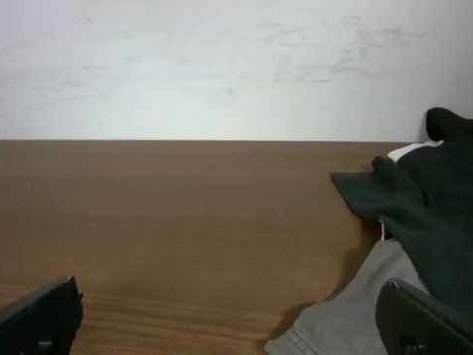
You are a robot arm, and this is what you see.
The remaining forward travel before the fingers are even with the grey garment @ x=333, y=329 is 11.3 cm.
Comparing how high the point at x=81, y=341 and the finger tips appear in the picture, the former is lower.
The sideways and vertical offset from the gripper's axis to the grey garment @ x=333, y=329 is 8.5 cm right and 15.0 cm down.
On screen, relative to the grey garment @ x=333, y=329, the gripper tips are higher.
